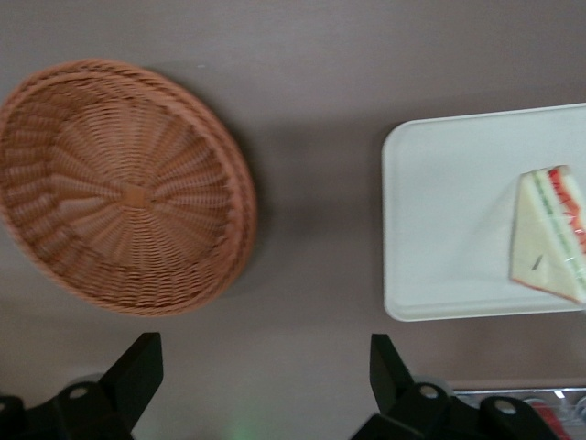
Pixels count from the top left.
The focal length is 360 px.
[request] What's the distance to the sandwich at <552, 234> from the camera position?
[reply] Roughly 42.7 centimeters from the viewpoint.
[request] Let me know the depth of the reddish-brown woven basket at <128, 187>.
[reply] It's 41.9 centimeters away.
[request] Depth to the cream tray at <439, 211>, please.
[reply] The depth is 42.5 centimeters.
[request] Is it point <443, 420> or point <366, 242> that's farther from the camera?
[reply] It would be point <366, 242>.
